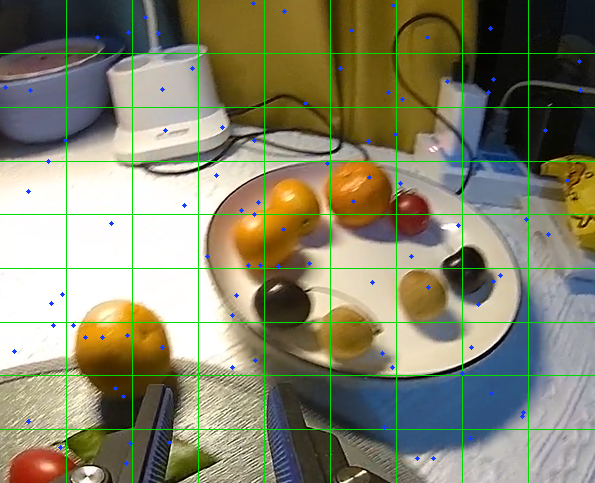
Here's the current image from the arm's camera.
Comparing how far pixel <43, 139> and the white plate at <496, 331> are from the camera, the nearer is the white plate at <496, 331>.
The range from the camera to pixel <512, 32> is 343 millimeters.
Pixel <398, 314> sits 228 millimeters from the camera.
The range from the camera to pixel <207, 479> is 150 millimeters.
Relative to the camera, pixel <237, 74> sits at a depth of 390 millimeters.
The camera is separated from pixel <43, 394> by 169 millimeters.
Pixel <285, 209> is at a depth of 256 millimeters.
